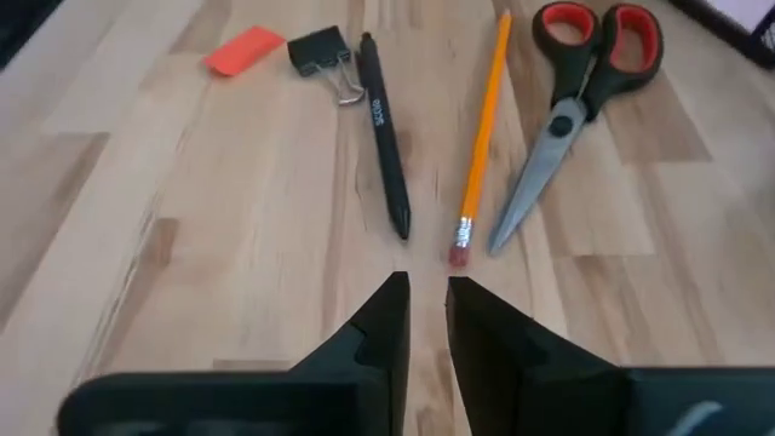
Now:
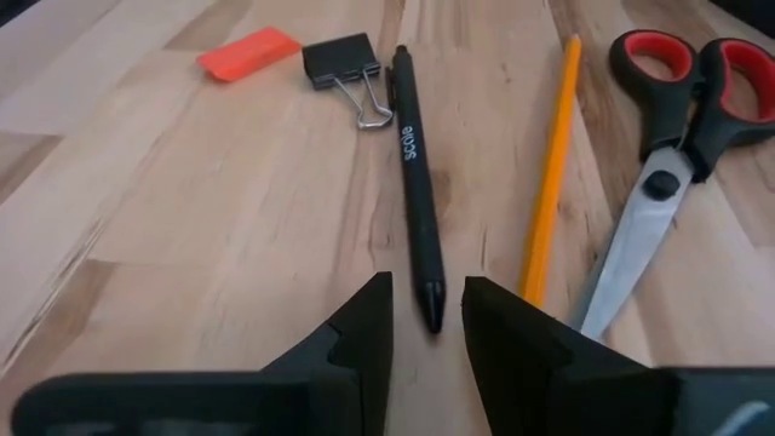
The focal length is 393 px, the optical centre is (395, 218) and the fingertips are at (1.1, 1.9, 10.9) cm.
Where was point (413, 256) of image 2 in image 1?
[387, 192]
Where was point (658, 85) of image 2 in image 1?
[566, 48]
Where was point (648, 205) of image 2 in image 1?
[551, 141]
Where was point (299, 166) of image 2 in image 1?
[298, 138]
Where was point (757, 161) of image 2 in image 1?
[635, 101]
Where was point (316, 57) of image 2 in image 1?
[299, 49]
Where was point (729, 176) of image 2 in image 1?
[613, 114]
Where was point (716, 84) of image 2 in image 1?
[608, 44]
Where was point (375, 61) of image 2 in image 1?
[346, 47]
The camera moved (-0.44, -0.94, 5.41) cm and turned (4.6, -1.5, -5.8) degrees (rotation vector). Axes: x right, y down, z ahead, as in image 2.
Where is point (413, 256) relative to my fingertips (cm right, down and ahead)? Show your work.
In image 1: (387, 192)
Lens distortion: small
With the camera's turn undone = (387, 192) rotated by (-4.6, 1.5, 5.8) degrees = (398, 223)
Disparity in y = 223 - 256 = -33 px
Pixels from centre = 223 - 218 = 5 px
Depth = (focal length × move down - pixels from centre × move ahead) / disparity = (393 × (-0.94) - 5 × 5.41) / (-33) = (-369.42 - 27.05) / (-33) = -396.47 / (-33) = 12.0 cm
Right of the camera = (x - centre x) × depth / focal length = (413 - 395) × 12.0 / 393 = 0.5 cm
Down from the camera = (y - centre y) × depth / focal length = (256 - 218) × 12.0 / 393 = 1.2 cm
Offset = (right, down, depth) - fingertips = (0.5, 1.2, 12.0) - (1.1, 1.9, 10.9) = (-0.6, -0.7, 1.1) cm
Between the fingers? maybe
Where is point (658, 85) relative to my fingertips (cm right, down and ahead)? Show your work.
In image 1: (566, 48)
Lens distortion: small
With the camera's turn undone = (566, 48) rotated by (-4.6, 1.5, 5.8) degrees = (588, 101)
Disparity in x = 588 - 658 = -70 px
Pixels from centre = 588 - 395 = 193 px
Depth = (focal length × move right - pixels from centre × move ahead) / disparity = (393 × (-0.44) - 193 × 5.41) / (-70) = (-172.92 - 1044.13) / (-70) = -1217.05 / (-70) = 17.4 cm
Right of the camera = (x - centre x) × depth / focal length = (658 - 395) × 17.4 / 393 = 11.6 cm
Down from the camera = (y - centre y) × depth / focal length = (85 - 218) × 17.4 / 393 = -5.9 cm
Offset = (right, down, depth) - fingertips = (11.6, -5.9, 17.4) - (1.1, 1.9, 10.9) = (10.5, -7.8, 6.5) cm
Between the fingers? no
